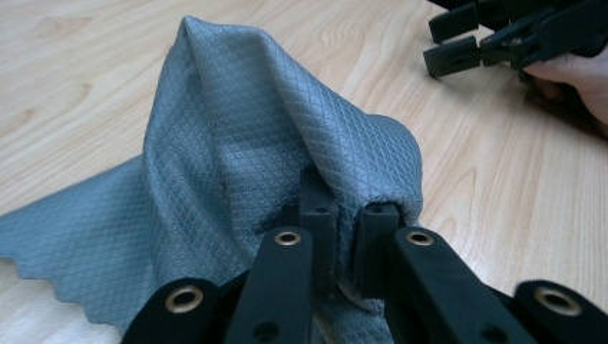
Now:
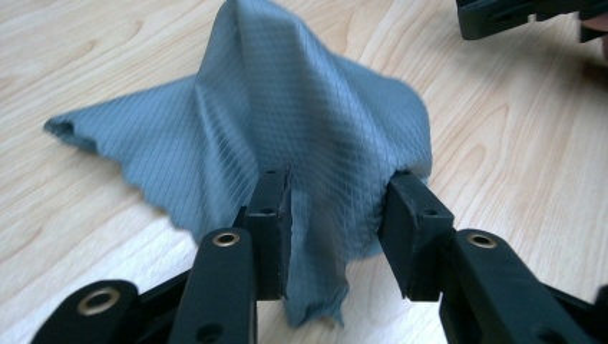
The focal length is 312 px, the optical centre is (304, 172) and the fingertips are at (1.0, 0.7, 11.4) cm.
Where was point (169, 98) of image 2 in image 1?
[113, 187]
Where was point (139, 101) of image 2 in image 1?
[77, 195]
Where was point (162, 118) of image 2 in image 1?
[104, 213]
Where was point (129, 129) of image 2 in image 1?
[62, 235]
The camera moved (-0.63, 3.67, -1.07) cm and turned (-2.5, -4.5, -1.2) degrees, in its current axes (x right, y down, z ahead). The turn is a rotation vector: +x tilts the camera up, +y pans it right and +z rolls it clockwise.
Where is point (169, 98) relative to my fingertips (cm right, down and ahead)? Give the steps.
In image 1: (113, 187)
Lens distortion: small
With the camera's turn undone = (113, 187) rotated by (2.5, 4.5, 1.2) degrees = (145, 169)
Parallax in y = 169 - 98 = 71 px
Pixels from centre = 169 - 172 = -3 px
Depth = (focal length * move down - pixels from centre * move ahead) / parallax = (312 * 3.67 - (-3) * (-1.07)) / 71 = (1145.04 - 3.21) / 71 = 1141.83 / 71 = 16.1 cm
Right of the camera = (x - centre x) * depth / focal length = (169 - 304) * 16.1 / 312 = -7.0 cm
Down from the camera = (y - centre y) * depth / focal length = (98 - 172) * 16.1 / 312 = -3.8 cm
Offset = (right, down, depth) - fingertips = (-7.0, -3.8, 16.1) - (1.0, 0.7, 11.4) = (-8.0, -4.5, 4.7) cm
Between the fingers? no
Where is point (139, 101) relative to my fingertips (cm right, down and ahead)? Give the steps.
In image 1: (77, 195)
Lens distortion: small
With the camera's turn undone = (77, 195) rotated by (2.5, 4.5, 1.2) degrees = (113, 176)
Parallax in y = 176 - 101 = 75 px
Pixels from centre = 176 - 172 = 4 px
Depth = (focal length * move down - pixels from centre * move ahead) / parallax = (312 * 3.67 - 4 * (-1.07)) / 75 = (1145.04 - (-4.28)) / 75 = 1149.32 / 75 = 15.3 cm
Right of the camera = (x - centre x) * depth / focal length = (139 - 304) * 15.3 / 312 = -8.1 cm
Down from the camera = (y - centre y) * depth / focal length = (101 - 172) * 15.3 / 312 = -3.5 cm
Offset = (right, down, depth) - fingertips = (-8.1, -3.5, 15.3) - (1.0, 0.7, 11.4) = (-9.1, -4.2, 3.9) cm
Between the fingers? no
